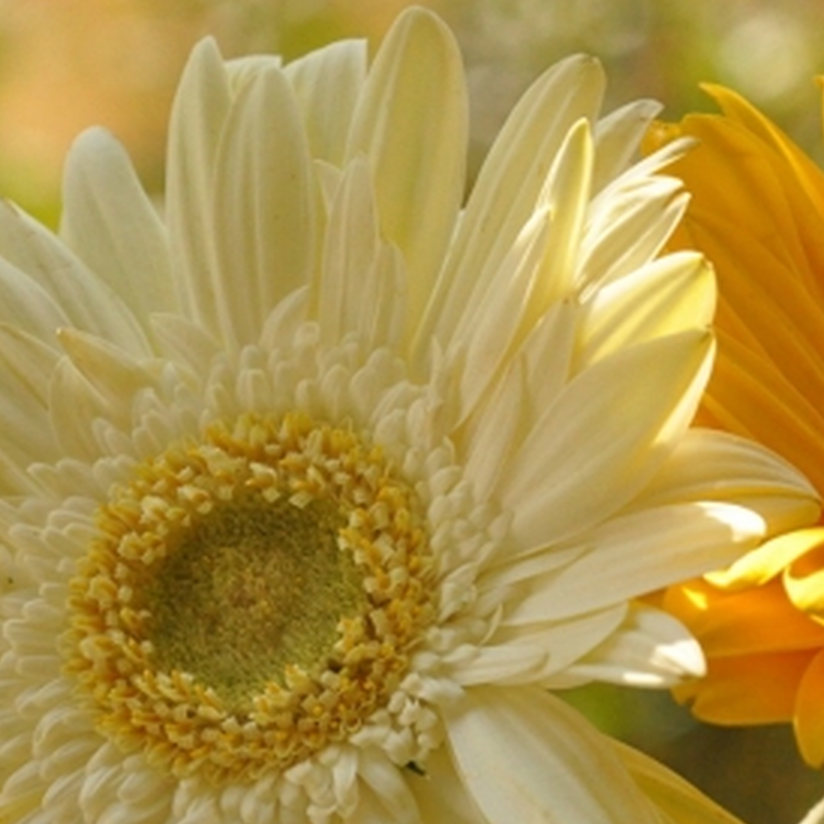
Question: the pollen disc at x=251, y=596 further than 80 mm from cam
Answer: yes

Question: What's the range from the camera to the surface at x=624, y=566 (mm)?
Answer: around 153 mm

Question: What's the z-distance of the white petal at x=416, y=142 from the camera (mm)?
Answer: around 171 mm

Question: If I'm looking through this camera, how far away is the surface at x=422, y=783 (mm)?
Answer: around 161 mm

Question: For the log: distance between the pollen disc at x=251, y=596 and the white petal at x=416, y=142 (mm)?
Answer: around 35 mm

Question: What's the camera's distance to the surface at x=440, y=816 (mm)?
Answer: around 160 mm

